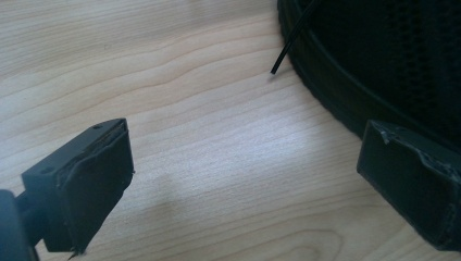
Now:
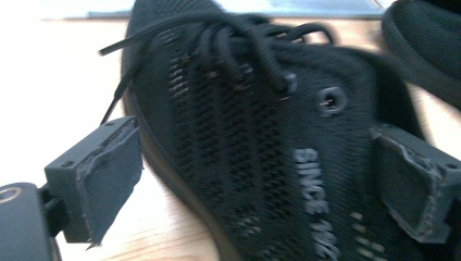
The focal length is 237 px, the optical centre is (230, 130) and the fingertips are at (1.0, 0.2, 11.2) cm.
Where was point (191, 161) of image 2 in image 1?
[430, 89]
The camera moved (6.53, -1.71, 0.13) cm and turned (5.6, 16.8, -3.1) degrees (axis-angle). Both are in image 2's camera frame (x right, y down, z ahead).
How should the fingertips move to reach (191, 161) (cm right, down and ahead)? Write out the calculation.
Match in image 1: (430, 89)
Lens distortion: small
Without the rotation = (430, 89) rotated by (-5.6, -16.8, 3.1) degrees = (332, 125)
Shift in x = 332 − 191 = 141 px
Pixels from centre = 332 − 230 = 102 px
Depth = (focal length × move right − pixels from centre × move ahead) / shift = (237 × 6.53 − 102 × 0.13) / 141 = (1547.61 − 13.26) / 141 = 1534.35 / 141 = 10.9 cm
Right of the camera = (x − centre x) × depth / focal length = (191 − 230) × 10.9 / 237 = -1.8 cm
Down from the camera = (y − centre y) × depth / focal length = (161 − 130) × 10.9 / 237 = 1.4 cm
Offset = (right, down, depth) − fingertips = (-1.8, 1.4, 10.9) − (1.0, 0.2, 11.2) = (-2.8, 1.2, -0.3) cm
Would the fingertips close on that exact spot? maybe
